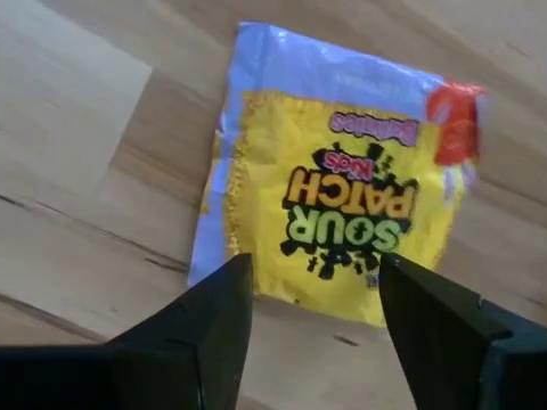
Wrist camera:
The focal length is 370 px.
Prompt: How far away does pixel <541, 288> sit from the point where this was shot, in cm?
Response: approximately 12.6 centimetres

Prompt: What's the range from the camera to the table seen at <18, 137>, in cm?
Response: approximately 11.1 centimetres

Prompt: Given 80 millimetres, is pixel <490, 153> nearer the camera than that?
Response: no

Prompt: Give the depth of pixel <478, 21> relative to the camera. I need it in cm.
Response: approximately 10.2 centimetres

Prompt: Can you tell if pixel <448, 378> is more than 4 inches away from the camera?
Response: no

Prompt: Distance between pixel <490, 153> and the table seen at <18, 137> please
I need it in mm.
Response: approximately 143 millimetres

